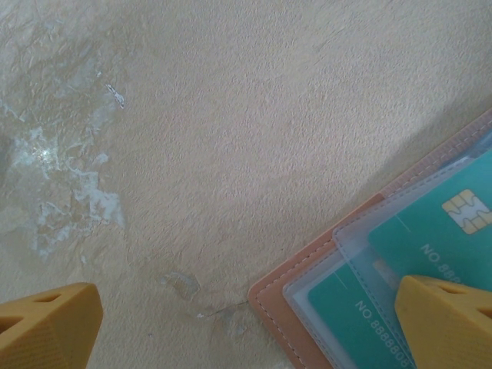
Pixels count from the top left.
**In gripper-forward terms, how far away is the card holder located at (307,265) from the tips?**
10mm.

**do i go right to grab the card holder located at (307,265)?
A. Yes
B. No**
A

